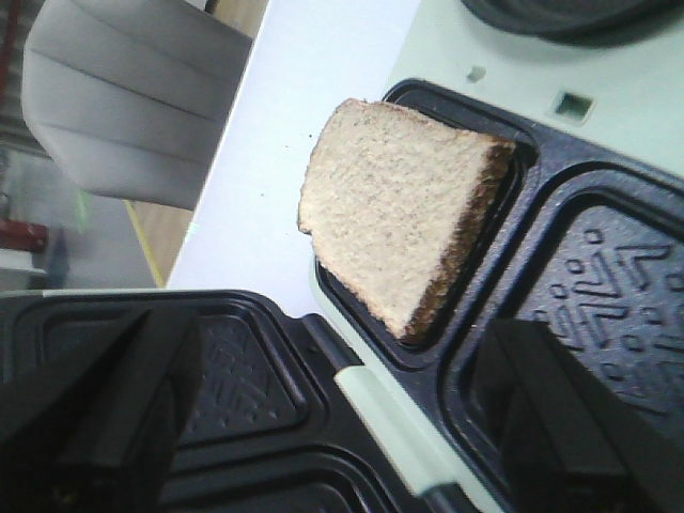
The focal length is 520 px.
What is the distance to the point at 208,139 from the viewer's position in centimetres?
137.5

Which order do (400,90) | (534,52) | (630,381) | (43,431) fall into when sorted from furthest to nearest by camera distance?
(400,90), (534,52), (630,381), (43,431)

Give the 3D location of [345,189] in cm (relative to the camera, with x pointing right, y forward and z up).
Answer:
(0.2, 32.1, 2.6)

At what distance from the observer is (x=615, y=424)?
0.08m

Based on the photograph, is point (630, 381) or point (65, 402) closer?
point (65, 402)

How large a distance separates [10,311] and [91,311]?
3.5cm

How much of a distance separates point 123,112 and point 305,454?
1188 mm

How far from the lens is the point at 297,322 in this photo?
0.31 m

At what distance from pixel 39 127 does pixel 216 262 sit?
80.6 cm

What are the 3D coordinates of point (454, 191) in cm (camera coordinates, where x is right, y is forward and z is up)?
(5.4, 25.3, 2.0)

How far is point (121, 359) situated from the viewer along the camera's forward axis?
0.09 m

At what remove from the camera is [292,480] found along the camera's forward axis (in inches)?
8.43

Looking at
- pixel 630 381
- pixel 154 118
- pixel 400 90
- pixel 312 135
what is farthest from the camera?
pixel 154 118

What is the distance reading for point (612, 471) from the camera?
69mm

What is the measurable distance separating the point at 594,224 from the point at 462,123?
86 millimetres

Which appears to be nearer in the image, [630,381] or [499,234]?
[630,381]

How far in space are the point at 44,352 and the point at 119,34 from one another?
41.65 inches

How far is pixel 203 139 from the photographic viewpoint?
4.487 feet

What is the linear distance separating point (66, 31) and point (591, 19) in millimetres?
1179

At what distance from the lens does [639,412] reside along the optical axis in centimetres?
18.3

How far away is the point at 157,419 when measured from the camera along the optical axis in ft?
0.27

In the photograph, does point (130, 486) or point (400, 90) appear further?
point (400, 90)

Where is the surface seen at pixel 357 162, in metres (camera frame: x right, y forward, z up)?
(0.009, 0.317, 0.042)
